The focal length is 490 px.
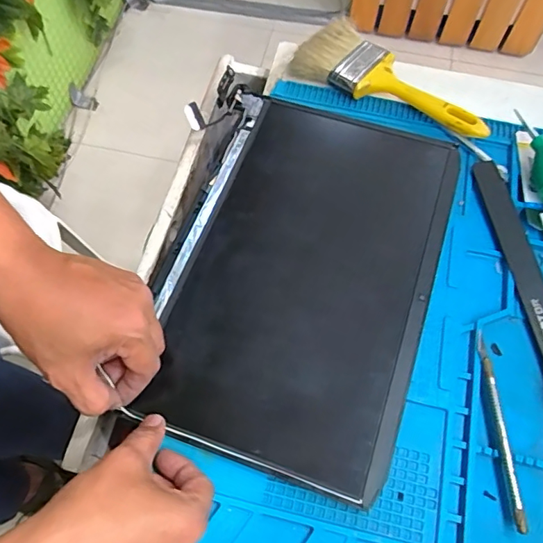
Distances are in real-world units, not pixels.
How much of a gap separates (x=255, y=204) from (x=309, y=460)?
241mm

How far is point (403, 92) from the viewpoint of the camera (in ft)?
1.740

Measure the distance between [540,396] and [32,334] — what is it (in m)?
0.396

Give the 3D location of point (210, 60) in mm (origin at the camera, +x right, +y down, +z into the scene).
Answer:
(-217, -745, 1735)

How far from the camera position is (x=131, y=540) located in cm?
28.2

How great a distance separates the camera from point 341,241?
0.465 metres

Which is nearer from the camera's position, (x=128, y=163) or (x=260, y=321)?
(x=260, y=321)

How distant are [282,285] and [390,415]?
143mm

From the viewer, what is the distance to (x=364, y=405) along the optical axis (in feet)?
1.300

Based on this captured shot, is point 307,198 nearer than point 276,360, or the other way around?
point 276,360

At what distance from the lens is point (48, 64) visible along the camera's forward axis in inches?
54.87

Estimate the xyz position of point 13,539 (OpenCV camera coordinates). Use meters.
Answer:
(-0.134, 0.140, 0.257)

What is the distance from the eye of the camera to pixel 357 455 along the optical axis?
14.87 inches

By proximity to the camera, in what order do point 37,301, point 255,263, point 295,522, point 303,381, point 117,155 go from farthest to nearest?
point 117,155 > point 255,263 > point 303,381 > point 295,522 > point 37,301

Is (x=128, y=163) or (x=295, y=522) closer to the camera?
(x=295, y=522)

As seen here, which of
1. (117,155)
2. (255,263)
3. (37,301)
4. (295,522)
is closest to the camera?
(37,301)

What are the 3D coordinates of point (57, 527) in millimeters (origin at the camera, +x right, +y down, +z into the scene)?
(-116, 138, 266)

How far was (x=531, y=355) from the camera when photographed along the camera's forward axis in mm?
425

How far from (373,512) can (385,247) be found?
0.224 metres

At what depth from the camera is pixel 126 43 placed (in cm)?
172.9

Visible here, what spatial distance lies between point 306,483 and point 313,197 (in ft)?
0.856

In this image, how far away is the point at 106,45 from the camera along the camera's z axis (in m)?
1.655

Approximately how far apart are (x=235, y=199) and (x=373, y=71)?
0.214 metres
